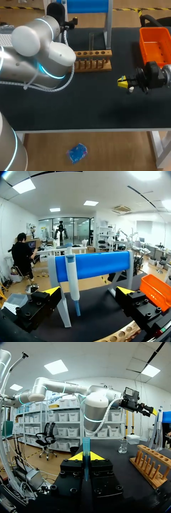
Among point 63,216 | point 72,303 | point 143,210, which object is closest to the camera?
point 72,303

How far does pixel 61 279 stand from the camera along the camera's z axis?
18.9 cm

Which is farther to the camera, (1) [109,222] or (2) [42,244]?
(1) [109,222]

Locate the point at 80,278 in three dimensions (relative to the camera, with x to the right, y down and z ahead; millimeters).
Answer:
(-13, 62, 206)

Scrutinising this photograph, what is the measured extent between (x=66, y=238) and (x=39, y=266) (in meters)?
1.552

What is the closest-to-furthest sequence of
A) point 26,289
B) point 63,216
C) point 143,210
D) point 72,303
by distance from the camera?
point 72,303
point 26,289
point 143,210
point 63,216

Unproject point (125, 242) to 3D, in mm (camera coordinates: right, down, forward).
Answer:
(1725, -612, 2914)

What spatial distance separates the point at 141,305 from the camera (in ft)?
0.168

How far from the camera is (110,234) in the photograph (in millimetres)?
4523

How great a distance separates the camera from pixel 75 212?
4764 mm

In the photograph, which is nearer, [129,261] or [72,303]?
[129,261]

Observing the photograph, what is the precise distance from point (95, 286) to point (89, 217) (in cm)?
534.9

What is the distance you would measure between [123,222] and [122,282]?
5.644m

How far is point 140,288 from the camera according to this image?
0.370m

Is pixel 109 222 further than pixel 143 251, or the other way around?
pixel 109 222

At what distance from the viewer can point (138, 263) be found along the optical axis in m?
2.296

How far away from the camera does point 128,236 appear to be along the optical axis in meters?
2.395

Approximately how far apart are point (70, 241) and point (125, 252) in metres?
5.697

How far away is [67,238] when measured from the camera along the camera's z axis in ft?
9.678

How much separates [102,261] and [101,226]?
15.251 feet

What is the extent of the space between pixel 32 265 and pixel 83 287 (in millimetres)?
2035

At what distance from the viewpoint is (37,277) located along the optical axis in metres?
1.763

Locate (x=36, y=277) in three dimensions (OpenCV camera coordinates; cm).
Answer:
(-138.7, 56.7, 175.1)
